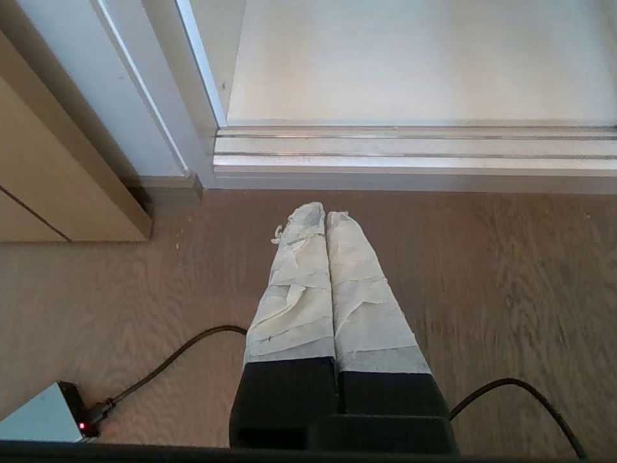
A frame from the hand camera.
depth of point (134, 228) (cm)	72.2
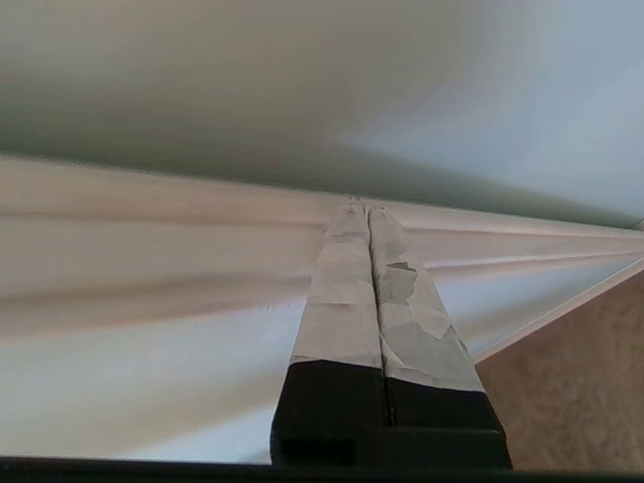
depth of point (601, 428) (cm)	72.8
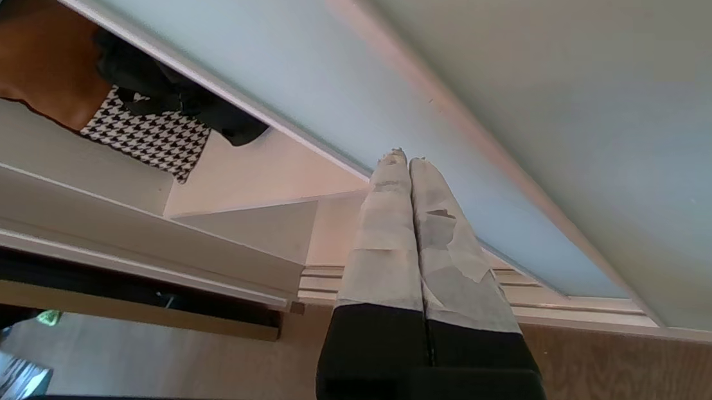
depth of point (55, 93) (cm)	76.1
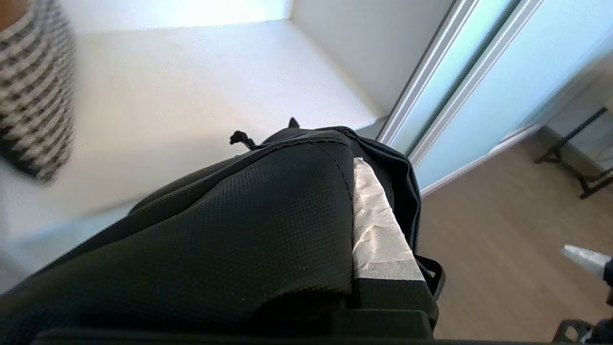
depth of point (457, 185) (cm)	159.3
